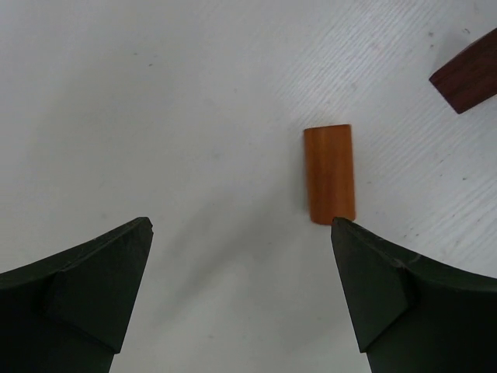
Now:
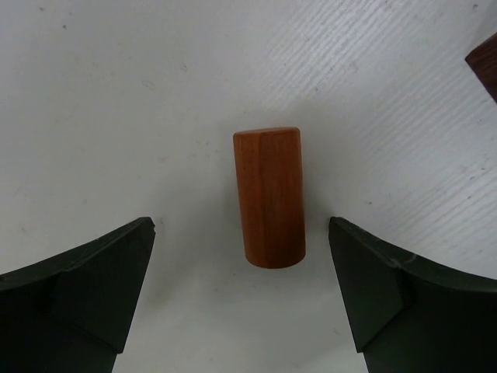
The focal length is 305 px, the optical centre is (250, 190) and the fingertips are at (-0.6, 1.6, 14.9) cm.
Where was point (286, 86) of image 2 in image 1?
[307, 101]
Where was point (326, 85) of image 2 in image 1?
[335, 99]
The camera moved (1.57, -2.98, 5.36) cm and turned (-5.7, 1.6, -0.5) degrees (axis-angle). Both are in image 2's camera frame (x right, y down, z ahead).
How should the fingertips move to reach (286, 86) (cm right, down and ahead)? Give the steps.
Same point in image 1: (307, 101)
Lens distortion: small
With the camera's turn undone = (307, 101) rotated by (5.7, -1.6, 0.5) degrees = (301, 68)
Parallax in y = 68 - 86 = -18 px
Pixels from centre = 68 - 190 = -122 px
Depth = (focal length * move down - pixels from centre * move ahead) / parallax = (305 * (-2.98) - (-122) * 5.36) / (-18) = (-908.9 - (-653.92)) / (-18) = -254.98 / (-18) = 14.2 cm
Right of the camera = (x - centre x) * depth / focal length = (286 - 250) * 14.2 / 305 = 1.7 cm
Down from the camera = (y - centre y) * depth / focal length = (86 - 190) * 14.2 / 305 = -4.8 cm
Offset = (right, down, depth) - fingertips = (1.7, -4.8, 14.2) - (-0.6, 1.6, 14.9) = (2.3, -6.4, -0.7) cm
Between the fingers? no
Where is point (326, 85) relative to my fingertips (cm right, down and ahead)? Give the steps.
Same point in image 1: (335, 99)
Lens distortion: small
With the camera's turn undone = (335, 99) rotated by (5.7, -1.6, 0.5) degrees = (330, 66)
Parallax in y = 66 - 85 = -19 px
Pixels from centre = 66 - 190 = -124 px
Depth = (focal length * move down - pixels from centre * move ahead) / parallax = (305 * (-2.98) - (-124) * 5.36) / (-19) = (-908.9 - (-664.64)) / (-19) = -244.26 / (-19) = 12.9 cm
Right of the camera = (x - centre x) * depth / focal length = (326 - 250) * 12.9 / 305 = 3.2 cm
Down from the camera = (y - centre y) * depth / focal length = (85 - 190) * 12.9 / 305 = -4.4 cm
Offset = (right, down, depth) - fingertips = (3.2, -4.4, 12.9) - (-0.6, 1.6, 14.9) = (3.8, -6.0, -2.0) cm
Between the fingers? no
